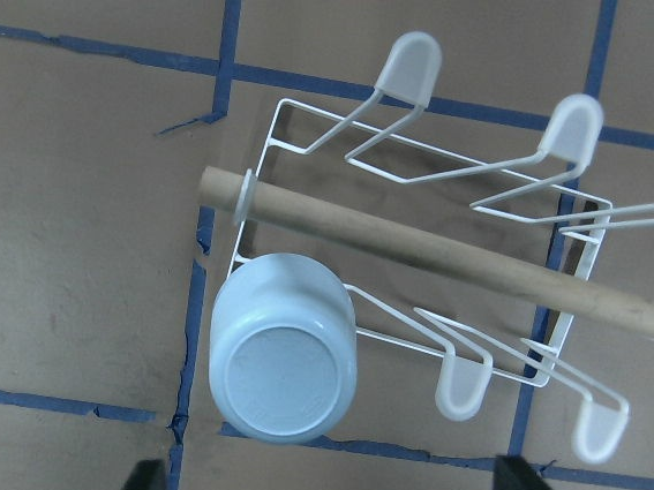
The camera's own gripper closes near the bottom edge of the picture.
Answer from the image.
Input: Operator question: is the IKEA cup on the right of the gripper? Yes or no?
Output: No.
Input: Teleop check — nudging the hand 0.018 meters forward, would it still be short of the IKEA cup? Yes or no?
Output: Yes.
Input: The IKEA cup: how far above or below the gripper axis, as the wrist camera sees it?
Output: Up by 0.022 meters.
